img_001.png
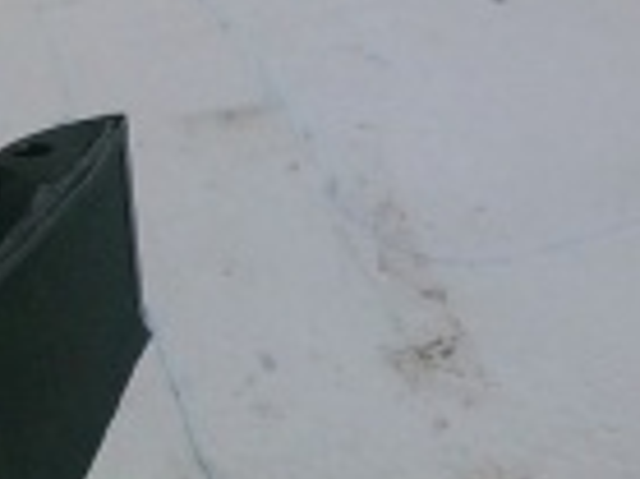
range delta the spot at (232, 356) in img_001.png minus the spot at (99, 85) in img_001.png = -7.7 cm
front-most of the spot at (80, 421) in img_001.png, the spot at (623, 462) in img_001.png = The spot at (80, 421) in img_001.png
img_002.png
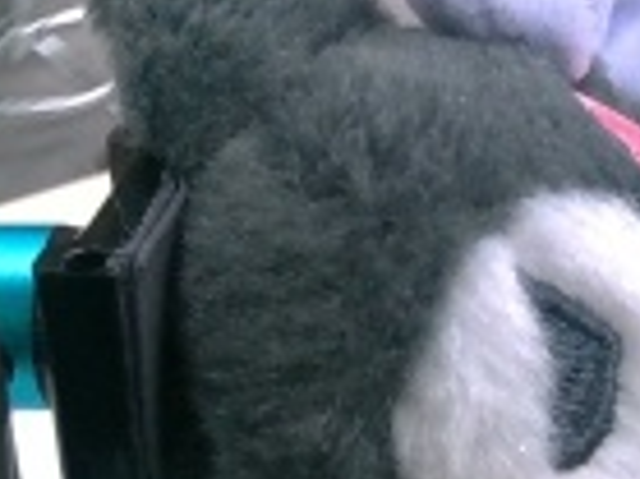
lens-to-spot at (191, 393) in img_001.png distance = 20.1 cm
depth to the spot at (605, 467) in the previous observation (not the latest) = 18.7 cm
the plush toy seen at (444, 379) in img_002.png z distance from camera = 8.1 cm
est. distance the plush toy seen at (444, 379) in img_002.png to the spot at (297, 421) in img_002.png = 1.3 cm
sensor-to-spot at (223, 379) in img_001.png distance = 20.4 cm
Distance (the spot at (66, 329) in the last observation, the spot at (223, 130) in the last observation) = 2.5 cm
